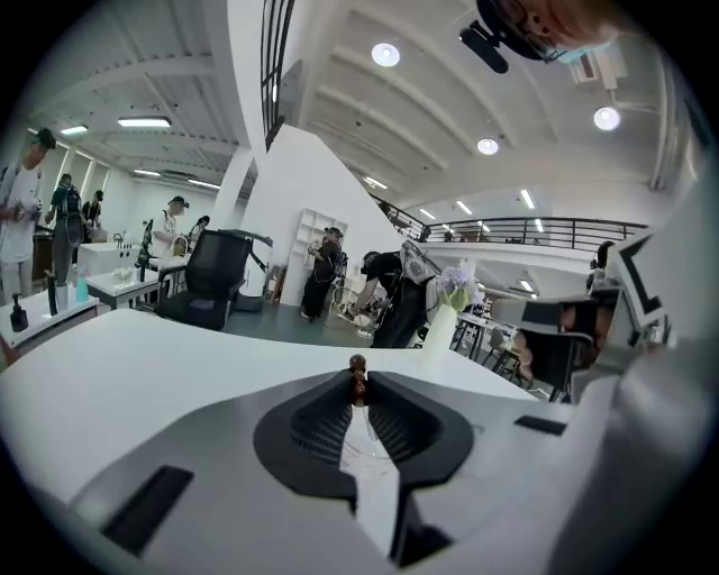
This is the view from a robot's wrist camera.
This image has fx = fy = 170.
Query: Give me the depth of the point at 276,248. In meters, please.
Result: The depth is 3.28m.
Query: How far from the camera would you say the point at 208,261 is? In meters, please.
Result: 1.16m.
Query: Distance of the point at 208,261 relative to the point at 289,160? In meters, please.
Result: I get 3.17m.
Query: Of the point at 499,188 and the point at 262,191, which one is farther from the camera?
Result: The farther one is the point at 499,188.
